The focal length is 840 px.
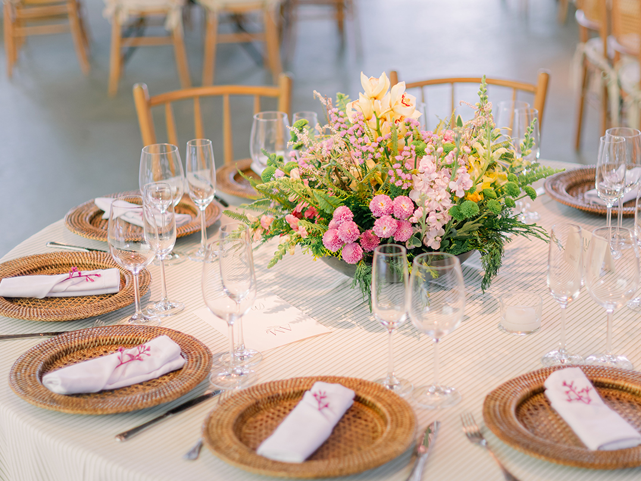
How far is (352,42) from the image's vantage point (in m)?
6.28

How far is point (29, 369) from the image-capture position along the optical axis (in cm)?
132

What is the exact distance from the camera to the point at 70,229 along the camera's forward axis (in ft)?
6.17

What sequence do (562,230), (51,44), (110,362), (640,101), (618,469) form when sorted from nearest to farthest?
(618,469) → (110,362) → (562,230) → (640,101) → (51,44)

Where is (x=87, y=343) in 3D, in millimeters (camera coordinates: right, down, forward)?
(-389, 172, 1414)

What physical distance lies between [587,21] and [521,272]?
9.91 ft

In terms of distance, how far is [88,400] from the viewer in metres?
1.23

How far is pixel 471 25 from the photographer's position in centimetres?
689

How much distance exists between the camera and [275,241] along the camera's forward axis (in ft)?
6.00

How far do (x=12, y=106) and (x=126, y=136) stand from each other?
1.05 metres

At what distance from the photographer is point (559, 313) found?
4.90ft

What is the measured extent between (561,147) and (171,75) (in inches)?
113

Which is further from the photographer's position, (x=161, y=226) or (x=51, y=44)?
(x=51, y=44)

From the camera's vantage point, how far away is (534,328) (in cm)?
144

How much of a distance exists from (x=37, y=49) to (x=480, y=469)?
6.45 meters

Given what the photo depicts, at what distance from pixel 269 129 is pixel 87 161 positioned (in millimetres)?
2801

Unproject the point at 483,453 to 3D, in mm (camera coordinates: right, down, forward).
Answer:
(217, 284, 1117)

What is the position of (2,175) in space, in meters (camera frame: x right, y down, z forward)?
(-1.65, -0.34, 4.39)

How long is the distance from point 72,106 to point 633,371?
4.72 metres

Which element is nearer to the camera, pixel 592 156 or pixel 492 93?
pixel 592 156

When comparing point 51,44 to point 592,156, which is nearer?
point 592,156

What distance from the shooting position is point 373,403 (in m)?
1.21

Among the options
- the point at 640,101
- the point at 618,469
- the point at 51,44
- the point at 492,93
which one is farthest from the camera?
the point at 51,44
